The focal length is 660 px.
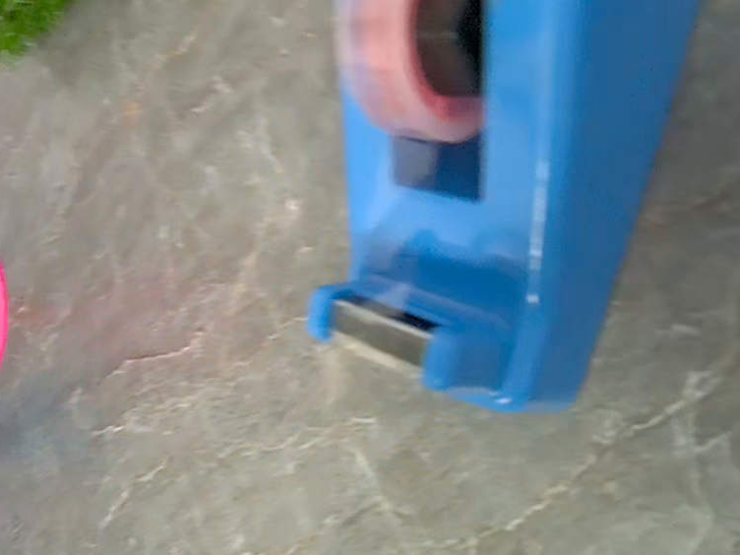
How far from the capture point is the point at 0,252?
0.343 metres

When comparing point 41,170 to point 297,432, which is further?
point 41,170

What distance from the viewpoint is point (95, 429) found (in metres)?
0.275

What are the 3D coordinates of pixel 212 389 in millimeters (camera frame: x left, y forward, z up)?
(57, 230, -36)

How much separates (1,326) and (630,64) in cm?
33.0

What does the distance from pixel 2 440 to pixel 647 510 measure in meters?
0.317

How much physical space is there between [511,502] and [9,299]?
28.6 cm

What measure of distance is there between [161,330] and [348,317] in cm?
13.5

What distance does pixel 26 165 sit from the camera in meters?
0.328

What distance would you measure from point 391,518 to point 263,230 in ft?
0.301

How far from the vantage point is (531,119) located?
12.1 cm

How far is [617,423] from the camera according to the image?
0.490 ft

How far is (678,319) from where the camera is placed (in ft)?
0.470

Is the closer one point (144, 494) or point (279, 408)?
point (279, 408)

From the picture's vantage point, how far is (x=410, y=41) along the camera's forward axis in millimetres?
117

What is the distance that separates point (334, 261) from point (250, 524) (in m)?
0.087

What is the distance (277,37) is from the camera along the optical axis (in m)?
0.216

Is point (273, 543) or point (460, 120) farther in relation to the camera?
point (273, 543)

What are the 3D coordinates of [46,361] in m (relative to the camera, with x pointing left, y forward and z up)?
(0.159, 0.306, -0.038)

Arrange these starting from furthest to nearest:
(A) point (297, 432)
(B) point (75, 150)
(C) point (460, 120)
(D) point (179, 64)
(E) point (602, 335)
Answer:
(B) point (75, 150) → (D) point (179, 64) → (A) point (297, 432) → (E) point (602, 335) → (C) point (460, 120)

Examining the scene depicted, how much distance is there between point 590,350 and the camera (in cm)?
15.0

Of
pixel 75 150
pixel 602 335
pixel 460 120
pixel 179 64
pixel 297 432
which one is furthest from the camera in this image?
pixel 75 150

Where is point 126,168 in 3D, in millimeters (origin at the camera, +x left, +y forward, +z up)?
(104, 268, 43)
